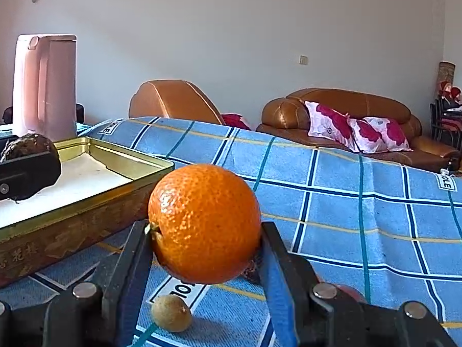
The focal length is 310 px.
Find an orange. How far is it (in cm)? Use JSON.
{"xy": [204, 223], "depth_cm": 9.9}
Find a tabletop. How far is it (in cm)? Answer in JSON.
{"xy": [428, 257], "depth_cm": 27.6}
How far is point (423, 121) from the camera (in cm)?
341.4
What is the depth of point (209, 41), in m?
2.631
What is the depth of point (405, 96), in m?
3.284
